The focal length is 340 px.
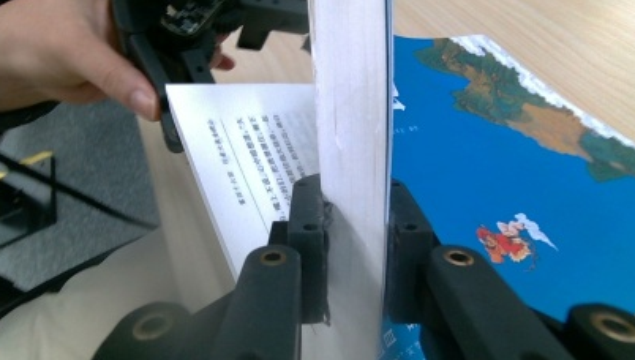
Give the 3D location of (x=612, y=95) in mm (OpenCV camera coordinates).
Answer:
(225, -65, 261)

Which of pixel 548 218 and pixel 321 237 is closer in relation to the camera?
pixel 321 237

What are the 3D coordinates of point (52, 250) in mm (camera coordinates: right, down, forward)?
(-837, 223, 1074)

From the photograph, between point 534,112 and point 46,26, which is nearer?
point 46,26

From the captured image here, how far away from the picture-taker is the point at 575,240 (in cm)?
20.7

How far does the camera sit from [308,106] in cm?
18.3

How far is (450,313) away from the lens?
0.060 metres

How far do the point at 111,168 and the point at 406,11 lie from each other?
3.937ft

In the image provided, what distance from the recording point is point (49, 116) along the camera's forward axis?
141.6cm

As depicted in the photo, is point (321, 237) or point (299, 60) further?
point (299, 60)

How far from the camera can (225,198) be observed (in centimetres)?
14.8

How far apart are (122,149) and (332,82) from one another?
1.372 meters

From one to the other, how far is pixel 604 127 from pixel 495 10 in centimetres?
15.5

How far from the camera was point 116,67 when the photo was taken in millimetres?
159

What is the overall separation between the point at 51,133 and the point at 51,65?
1.500 metres

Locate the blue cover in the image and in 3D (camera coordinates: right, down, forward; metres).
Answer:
(504, 166), at (0.130, -0.009, 0.238)

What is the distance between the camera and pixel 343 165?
0.087 metres

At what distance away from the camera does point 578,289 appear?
0.192 metres
